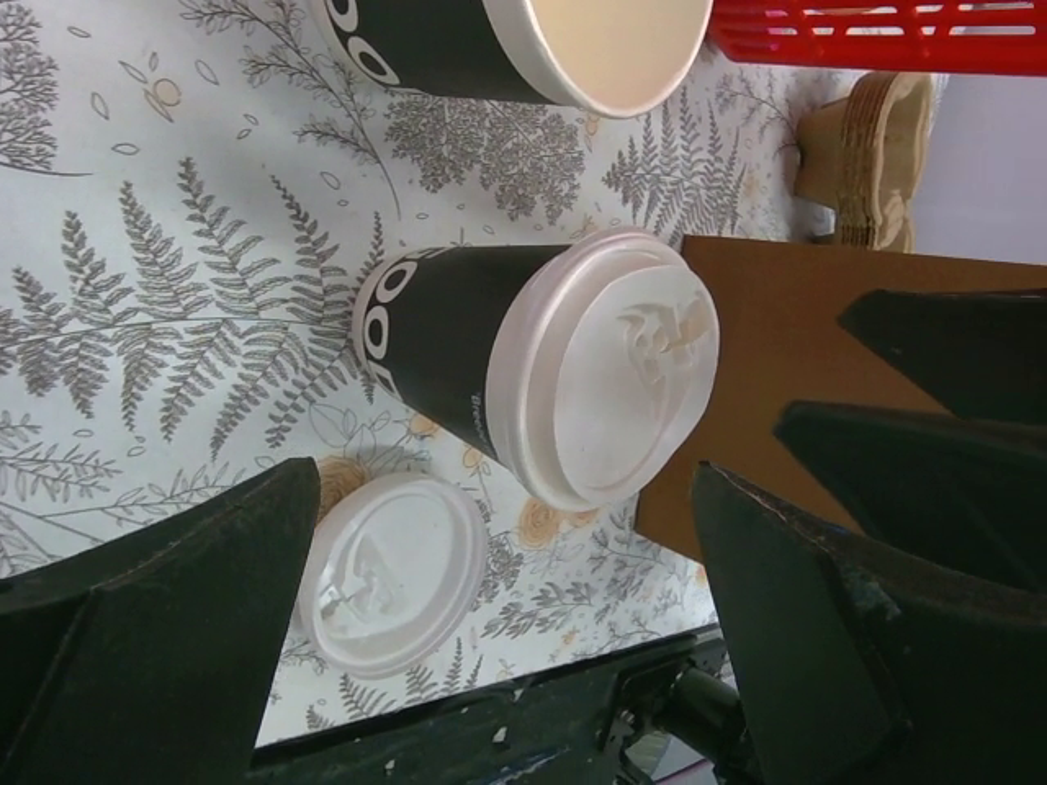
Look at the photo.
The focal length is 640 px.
Measured from the camera, the farther of the cup seen at 565,358 and the lid seen at 398,555 is the lid.
The actual length of the cup seen at 565,358 is close to 4.5 inches.
The estimated width of the cup seen at 565,358 is 3.2 inches.
